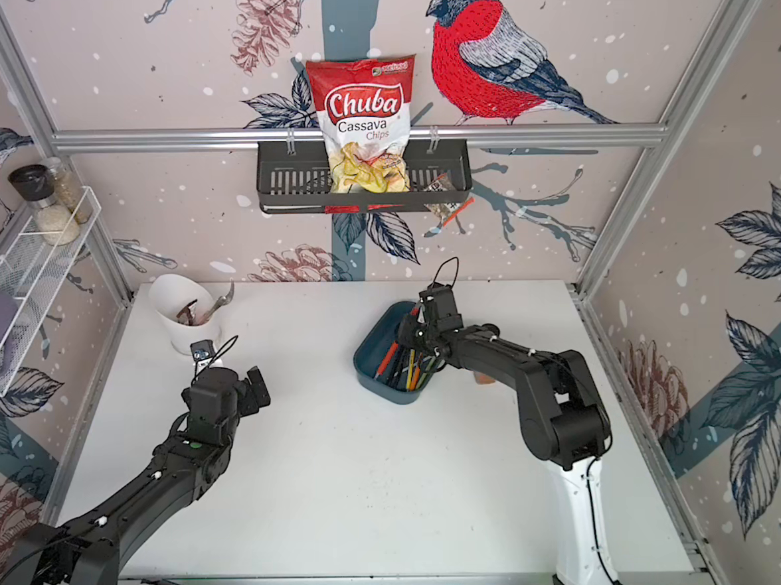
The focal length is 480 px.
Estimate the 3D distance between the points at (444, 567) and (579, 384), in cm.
41.1
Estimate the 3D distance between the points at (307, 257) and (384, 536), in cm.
68.1
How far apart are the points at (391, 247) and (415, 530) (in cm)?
66.5
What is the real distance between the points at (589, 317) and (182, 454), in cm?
106.9
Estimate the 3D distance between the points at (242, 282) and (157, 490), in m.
0.781
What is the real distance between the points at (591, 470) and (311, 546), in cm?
47.3
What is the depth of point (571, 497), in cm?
62.5
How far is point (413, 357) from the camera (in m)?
1.082
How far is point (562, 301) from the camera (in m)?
1.217
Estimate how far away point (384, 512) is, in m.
0.877
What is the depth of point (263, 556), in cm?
83.2
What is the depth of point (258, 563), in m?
0.828
